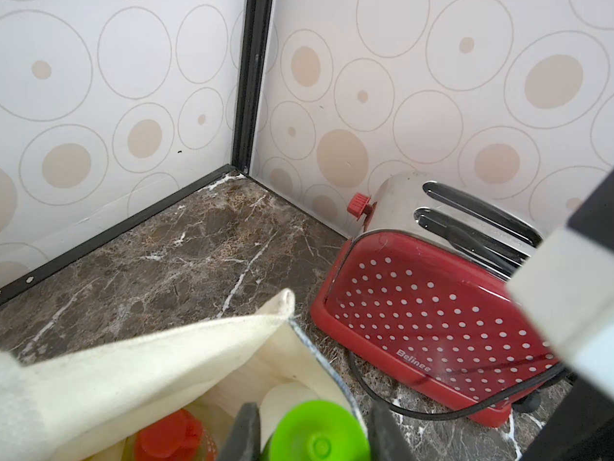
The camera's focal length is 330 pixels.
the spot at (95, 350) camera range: 9.1 cm
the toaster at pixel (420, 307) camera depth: 34.7 cm
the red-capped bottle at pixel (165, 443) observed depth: 15.4 cm
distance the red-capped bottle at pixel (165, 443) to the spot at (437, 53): 49.7 cm
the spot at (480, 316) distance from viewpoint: 32.2 cm
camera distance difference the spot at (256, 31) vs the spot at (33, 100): 19.0 cm
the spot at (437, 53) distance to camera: 44.5 cm
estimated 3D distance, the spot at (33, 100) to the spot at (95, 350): 38.4 cm
